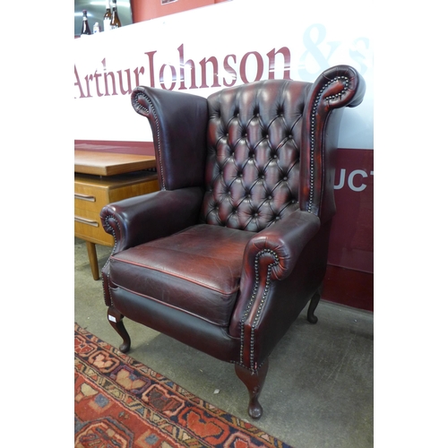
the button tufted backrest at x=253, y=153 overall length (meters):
0.6
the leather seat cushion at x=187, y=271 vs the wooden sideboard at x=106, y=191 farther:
wooden sideboard
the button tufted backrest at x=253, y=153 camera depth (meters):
1.8
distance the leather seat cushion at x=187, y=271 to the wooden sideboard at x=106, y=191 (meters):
0.8
